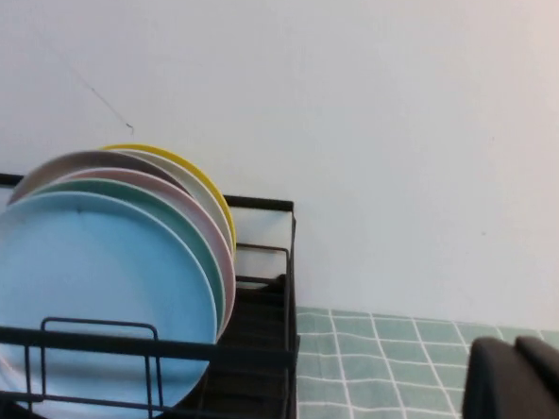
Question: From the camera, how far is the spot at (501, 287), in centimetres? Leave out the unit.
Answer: 58.0

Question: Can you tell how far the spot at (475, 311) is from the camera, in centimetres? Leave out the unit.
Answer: 59.3

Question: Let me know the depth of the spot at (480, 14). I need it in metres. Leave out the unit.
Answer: 0.467

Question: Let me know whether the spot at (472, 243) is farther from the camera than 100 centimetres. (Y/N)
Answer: N

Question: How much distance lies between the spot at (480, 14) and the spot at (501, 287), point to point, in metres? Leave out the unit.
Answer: 0.269

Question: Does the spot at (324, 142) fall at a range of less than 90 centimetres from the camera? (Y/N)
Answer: Y

